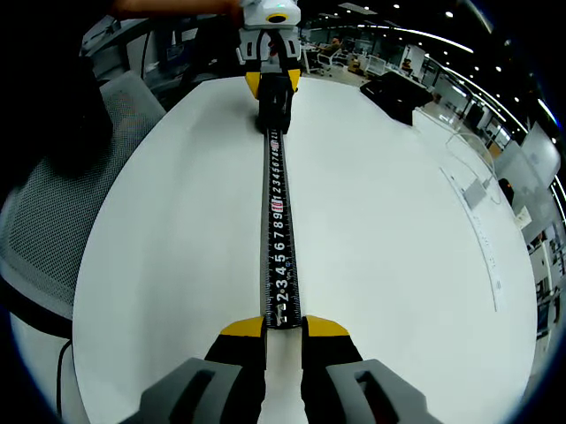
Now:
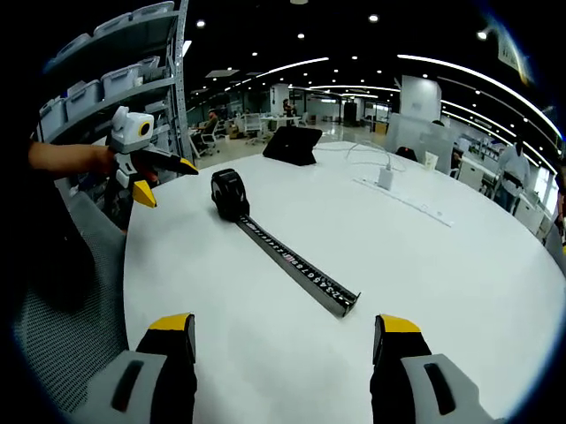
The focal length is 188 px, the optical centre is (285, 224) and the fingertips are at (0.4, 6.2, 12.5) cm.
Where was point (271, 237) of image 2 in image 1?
[285, 169]
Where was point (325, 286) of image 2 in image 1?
[282, 276]
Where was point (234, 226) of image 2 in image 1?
[260, 139]
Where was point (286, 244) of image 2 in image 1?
[290, 187]
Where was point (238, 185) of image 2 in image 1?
[279, 93]
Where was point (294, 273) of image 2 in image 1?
[265, 228]
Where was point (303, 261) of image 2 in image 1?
[288, 222]
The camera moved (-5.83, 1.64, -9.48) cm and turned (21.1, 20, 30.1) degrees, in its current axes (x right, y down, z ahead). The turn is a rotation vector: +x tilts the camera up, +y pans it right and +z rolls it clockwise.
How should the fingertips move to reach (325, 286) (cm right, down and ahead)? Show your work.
Same point in image 1: (282, 276)
Lens distortion: small
Corrected for the turn = (282, 276) rotated by (-21.1, -20, -30.1) degrees = (264, 377)
Shift in y = 377 - 286 = 91 px
Pixels from centre = 377 - 224 = 153 px
Depth = (focal length * move down - pixels from centre * move ahead) / shift = (188 * 1.64 - 153 * (-9.48)) / 91 = (308.32 - (-1450.44)) / 91 = 1758.76 / 91 = 19.3 cm
Right of the camera: about 4.4 cm
Down from the camera: about 6.8 cm
From the fingertips = (right, down, depth) - fingertips = (4.4, 6.8, 19.3) - (0.4, 6.2, 12.5) = (4.0, 0.6, 6.8) cm
Between the fingers? no
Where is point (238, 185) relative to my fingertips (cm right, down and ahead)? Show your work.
Same point in image 1: (279, 93)
Lens distortion: too large to triangulate
Depth by eye: about 31.8 cm
Right of the camera: about -8.3 cm
Down from the camera: about -6.8 cm
From the fingertips = (right, down, depth) - fingertips = (-8.3, -6.8, 31.8) - (0.4, 6.2, 12.5) = (-8.7, -13.0, 19.3) cm
Between the fingers? no
